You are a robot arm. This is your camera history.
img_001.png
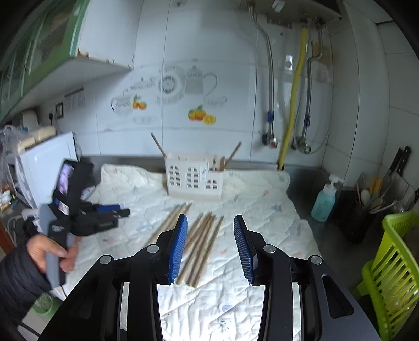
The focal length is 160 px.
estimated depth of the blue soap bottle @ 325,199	42 centimeters
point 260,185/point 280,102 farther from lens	point 260,185
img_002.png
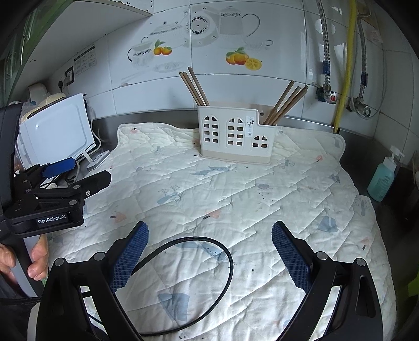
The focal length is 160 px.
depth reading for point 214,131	39 centimeters
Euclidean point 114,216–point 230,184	25 centimeters
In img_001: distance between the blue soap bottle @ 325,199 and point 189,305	48 centimeters
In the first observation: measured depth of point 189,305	22 centimeters
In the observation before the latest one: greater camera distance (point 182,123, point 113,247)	point 182,123
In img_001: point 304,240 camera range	36 centimeters
